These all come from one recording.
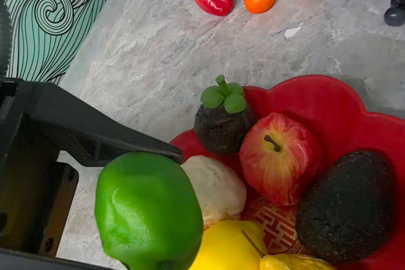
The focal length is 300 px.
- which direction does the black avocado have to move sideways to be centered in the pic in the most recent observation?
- Left.
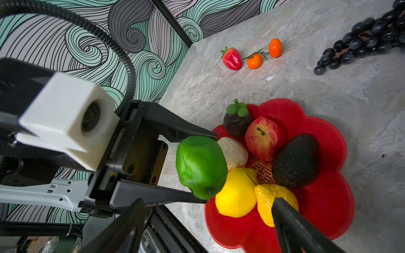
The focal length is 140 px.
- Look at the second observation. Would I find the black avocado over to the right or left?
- Right.
